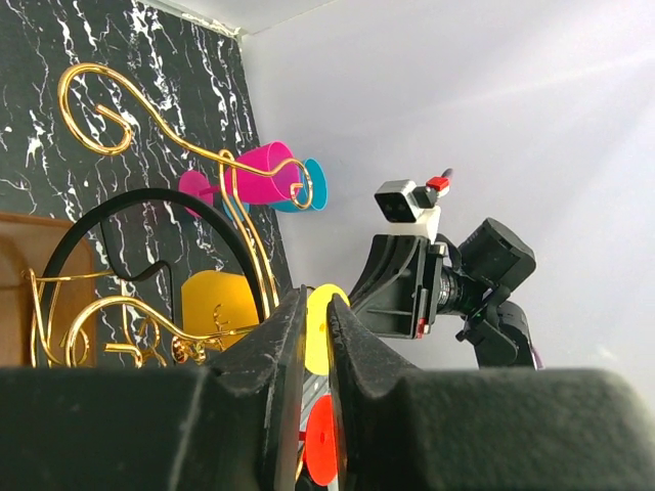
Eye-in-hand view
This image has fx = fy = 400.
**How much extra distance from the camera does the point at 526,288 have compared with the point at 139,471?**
26.6 inches behind.

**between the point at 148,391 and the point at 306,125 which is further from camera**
My answer is the point at 306,125.

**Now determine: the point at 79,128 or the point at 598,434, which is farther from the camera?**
I'd go with the point at 79,128.

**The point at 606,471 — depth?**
It's about 1.1 inches away.

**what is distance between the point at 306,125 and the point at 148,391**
Somewhere around 32.7 inches.

